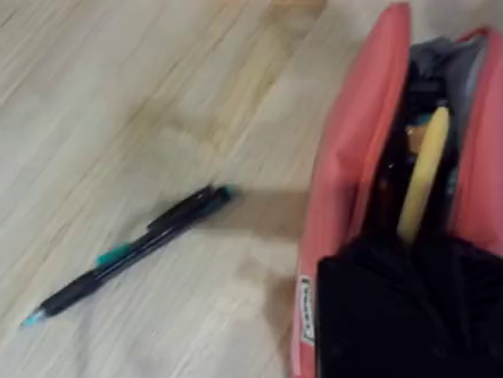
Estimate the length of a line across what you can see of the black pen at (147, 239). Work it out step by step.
Physical size ≈ 14.5 cm
Edge pixels: (20, 324), (226, 187)
Apparent size = sqrt((226 - 20)^2 + (324 - 187)^2) = 247 px
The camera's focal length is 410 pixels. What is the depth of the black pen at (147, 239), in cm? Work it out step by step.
Distance = focal length * physical size / apparent size = 410 * 14.5 / 247 = 24.1 cm
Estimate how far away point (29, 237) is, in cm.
25.4
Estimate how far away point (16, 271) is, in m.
0.251
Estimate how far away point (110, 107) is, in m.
0.269
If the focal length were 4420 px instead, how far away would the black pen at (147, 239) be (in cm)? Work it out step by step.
Distance = focal length * physical size / apparent size = 4420 * 14.5 / 247 = 259.5 cm
